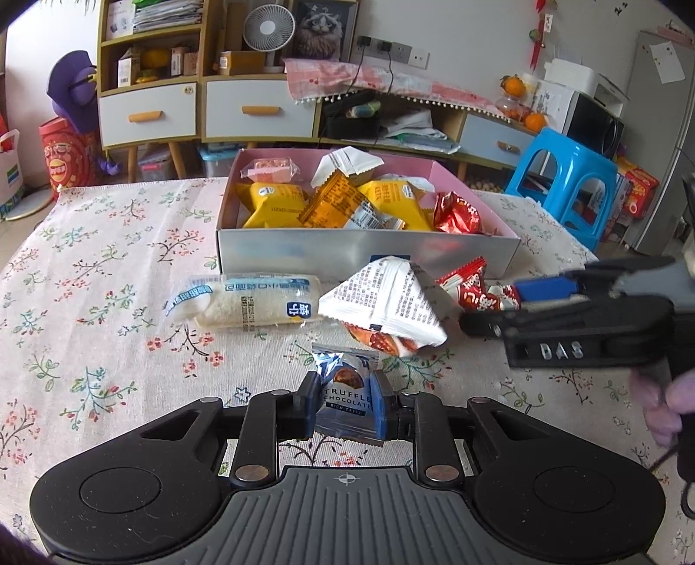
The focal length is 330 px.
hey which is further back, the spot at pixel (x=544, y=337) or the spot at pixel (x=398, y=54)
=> the spot at pixel (x=398, y=54)
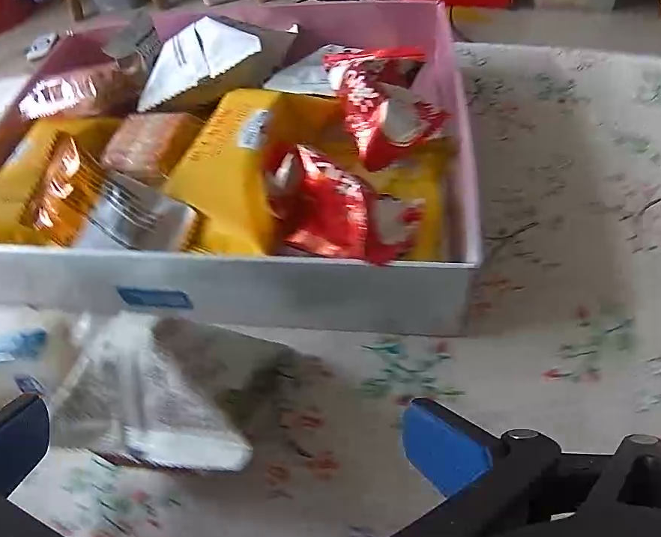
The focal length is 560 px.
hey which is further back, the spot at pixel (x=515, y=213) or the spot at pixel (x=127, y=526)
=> the spot at pixel (x=515, y=213)
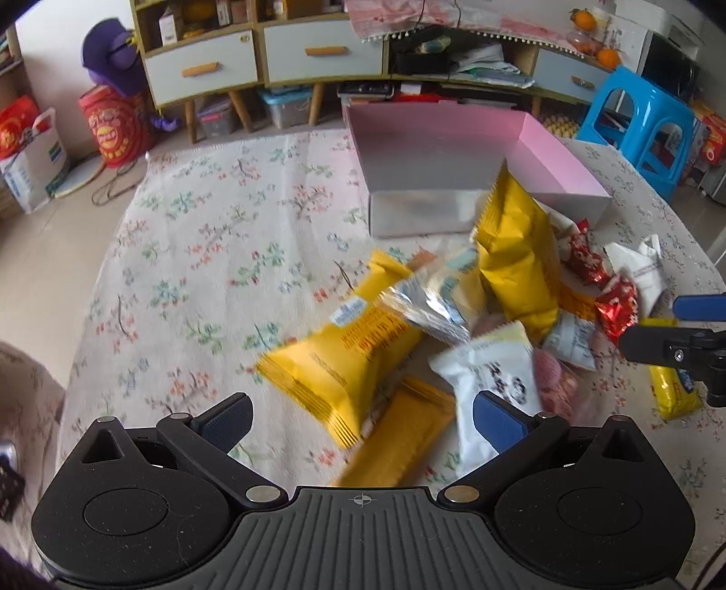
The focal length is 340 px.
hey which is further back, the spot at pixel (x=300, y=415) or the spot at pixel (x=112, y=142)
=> the spot at pixel (x=112, y=142)
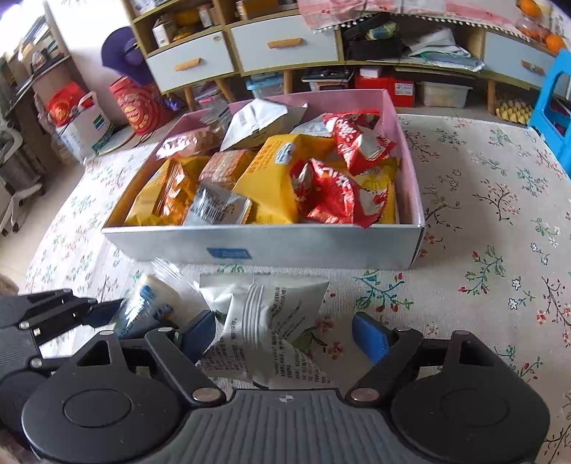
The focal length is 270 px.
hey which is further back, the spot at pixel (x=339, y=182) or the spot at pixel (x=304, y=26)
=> the spot at pixel (x=304, y=26)
